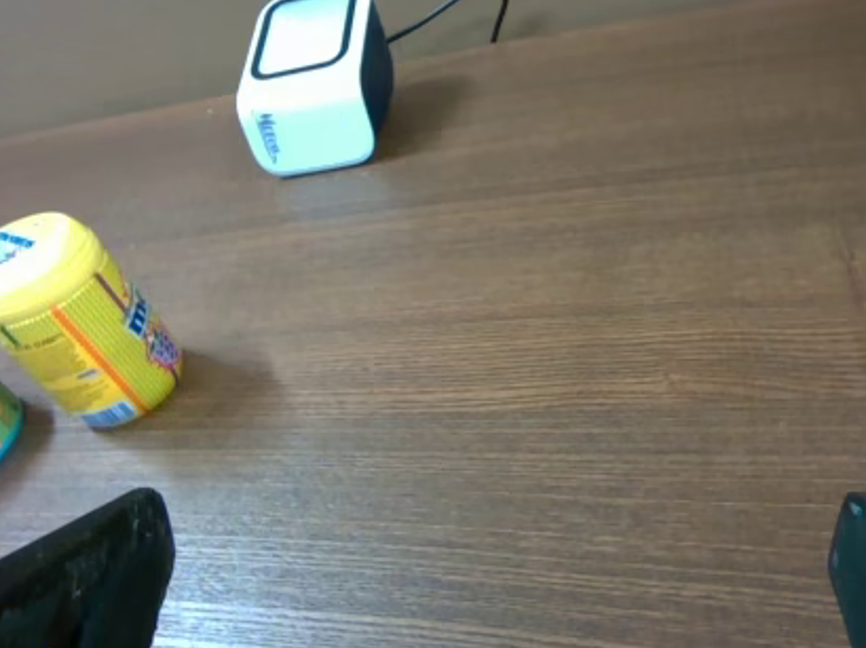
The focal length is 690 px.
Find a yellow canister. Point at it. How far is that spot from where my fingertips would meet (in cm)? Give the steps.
Where the fingertips would meet: at (501, 523), depth ~ 9.5 cm
Yellow canister: at (47, 294), depth ~ 27.4 cm
Ahead = object depth - fingertip depth = 27.4 - 9.5 = 17.9 cm
Right of the fingertips ~ -18.4 cm
Down from the fingertips ~ -2.6 cm
Distance = sqrt(ahead**2 + right**2 + down**2) = sqrt(17.9**2 + (-18.4)**2 + (-2.6)**2) = 25.8 cm
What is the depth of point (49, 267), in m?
0.275
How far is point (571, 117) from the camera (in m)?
0.448
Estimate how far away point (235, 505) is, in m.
0.273
